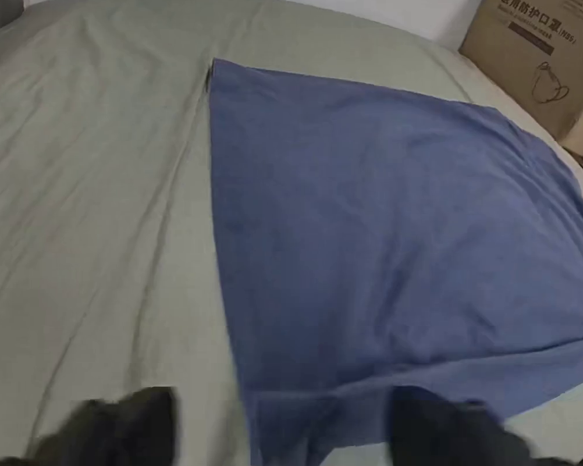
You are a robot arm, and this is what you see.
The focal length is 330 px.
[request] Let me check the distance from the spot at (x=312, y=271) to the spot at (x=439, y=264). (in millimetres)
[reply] 116mm
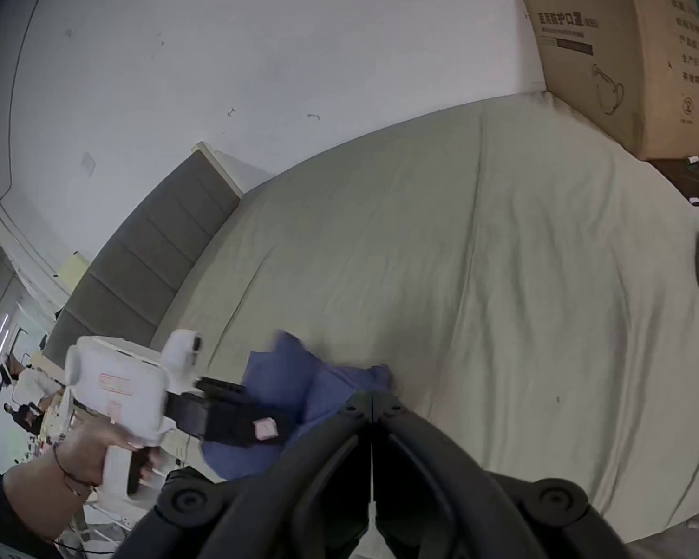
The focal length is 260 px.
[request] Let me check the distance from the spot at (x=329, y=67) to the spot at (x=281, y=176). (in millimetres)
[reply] 533mm
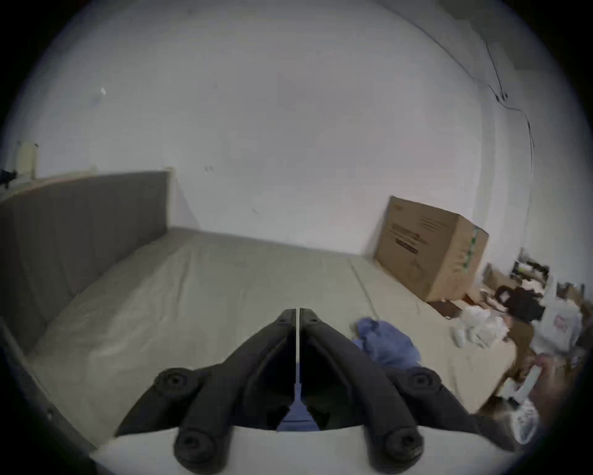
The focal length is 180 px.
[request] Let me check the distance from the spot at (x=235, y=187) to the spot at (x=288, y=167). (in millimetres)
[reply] 344mm
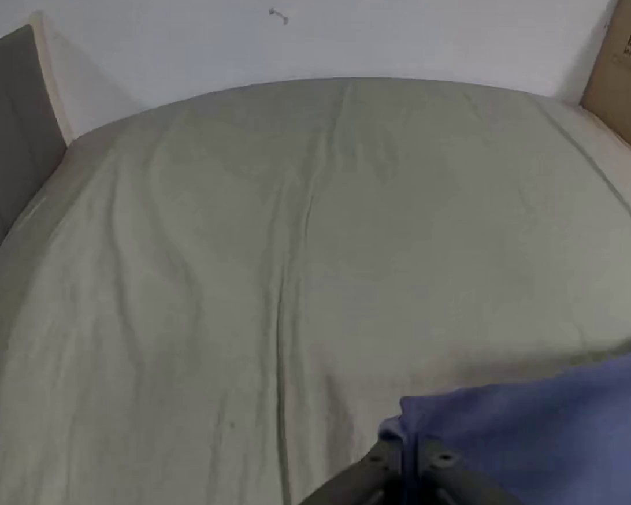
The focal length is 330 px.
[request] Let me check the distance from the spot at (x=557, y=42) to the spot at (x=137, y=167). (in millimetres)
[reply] 1061mm
